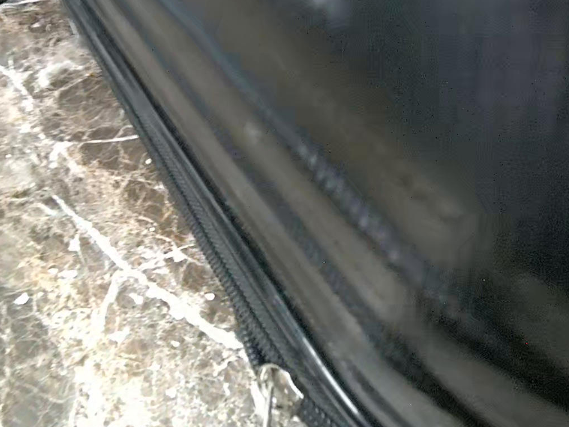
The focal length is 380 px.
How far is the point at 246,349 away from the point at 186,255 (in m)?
0.069

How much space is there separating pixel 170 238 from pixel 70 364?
0.294 feet

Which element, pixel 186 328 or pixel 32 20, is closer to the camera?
pixel 186 328

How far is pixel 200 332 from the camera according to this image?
21.1 cm

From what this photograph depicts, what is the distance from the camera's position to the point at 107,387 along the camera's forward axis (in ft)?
0.638

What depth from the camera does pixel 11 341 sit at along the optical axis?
8.15 inches

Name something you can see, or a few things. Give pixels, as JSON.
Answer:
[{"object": "zippers", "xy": [222, 259]}]

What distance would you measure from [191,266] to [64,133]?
6.41 inches

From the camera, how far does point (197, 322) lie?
21.4cm

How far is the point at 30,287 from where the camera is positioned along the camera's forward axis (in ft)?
0.738

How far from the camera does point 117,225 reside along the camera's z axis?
249 millimetres

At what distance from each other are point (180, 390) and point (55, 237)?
0.133m

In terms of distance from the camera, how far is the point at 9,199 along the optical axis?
26.1 cm

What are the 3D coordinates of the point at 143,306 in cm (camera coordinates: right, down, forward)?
(-8.5, 5.3, 21.9)

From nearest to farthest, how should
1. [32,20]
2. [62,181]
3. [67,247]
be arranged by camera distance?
[67,247] → [62,181] → [32,20]

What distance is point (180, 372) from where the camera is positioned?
0.199 meters

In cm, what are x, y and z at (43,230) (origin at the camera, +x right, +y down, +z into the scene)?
(-16.7, 1.1, 24.7)

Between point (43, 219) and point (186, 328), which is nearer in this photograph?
point (186, 328)
